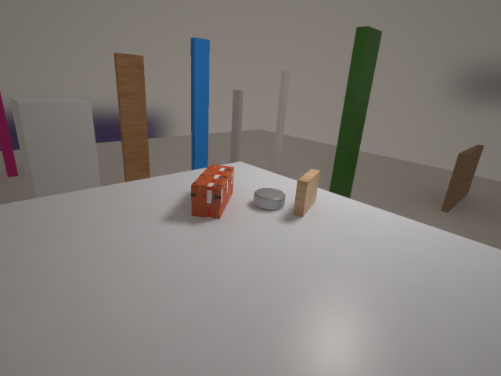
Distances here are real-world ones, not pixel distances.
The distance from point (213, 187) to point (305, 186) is 22 cm.
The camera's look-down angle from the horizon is 20°.
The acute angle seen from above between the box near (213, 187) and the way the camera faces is 5°.
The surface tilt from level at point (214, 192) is 90°.
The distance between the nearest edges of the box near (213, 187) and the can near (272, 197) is 7 cm.
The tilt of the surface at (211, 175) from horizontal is 0°.
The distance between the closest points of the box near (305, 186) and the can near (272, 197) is 4 cm.
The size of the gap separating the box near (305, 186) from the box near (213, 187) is 18 cm.
